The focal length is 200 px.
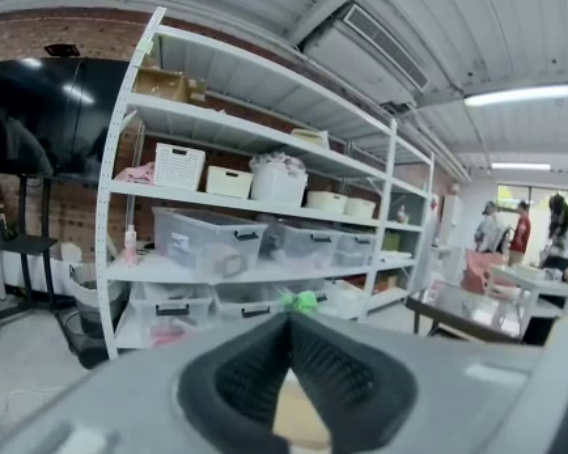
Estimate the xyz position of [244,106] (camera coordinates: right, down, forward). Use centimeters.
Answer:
(-33.3, -100.9, 147.4)

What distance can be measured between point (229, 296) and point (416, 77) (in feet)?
8.787

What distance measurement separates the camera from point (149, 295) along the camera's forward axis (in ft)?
3.508

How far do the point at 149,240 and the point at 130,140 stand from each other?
0.750 m

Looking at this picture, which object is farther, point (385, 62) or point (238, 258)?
point (385, 62)

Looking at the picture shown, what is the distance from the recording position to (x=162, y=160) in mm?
858

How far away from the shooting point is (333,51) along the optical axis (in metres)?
1.399

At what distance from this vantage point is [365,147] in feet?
6.758

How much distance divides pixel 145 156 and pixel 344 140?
6.196 feet

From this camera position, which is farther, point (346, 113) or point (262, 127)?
point (346, 113)

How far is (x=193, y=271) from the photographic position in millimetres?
942

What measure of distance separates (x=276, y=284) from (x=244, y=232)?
20.69 inches

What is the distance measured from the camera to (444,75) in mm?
1557

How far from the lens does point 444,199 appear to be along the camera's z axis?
12.413ft

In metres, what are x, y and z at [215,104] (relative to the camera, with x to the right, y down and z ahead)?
(-0.547, -0.980, 1.365)

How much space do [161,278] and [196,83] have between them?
1.004m

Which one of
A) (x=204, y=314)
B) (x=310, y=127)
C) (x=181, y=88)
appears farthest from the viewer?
(x=310, y=127)

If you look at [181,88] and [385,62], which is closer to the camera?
[181,88]

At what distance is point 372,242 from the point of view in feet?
5.037

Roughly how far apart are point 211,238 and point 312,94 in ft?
3.817

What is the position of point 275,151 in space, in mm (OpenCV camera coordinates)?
(-61, -553, 1377)

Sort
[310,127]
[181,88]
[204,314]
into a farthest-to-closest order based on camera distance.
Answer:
[310,127]
[204,314]
[181,88]

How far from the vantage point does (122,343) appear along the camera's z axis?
79.5 cm
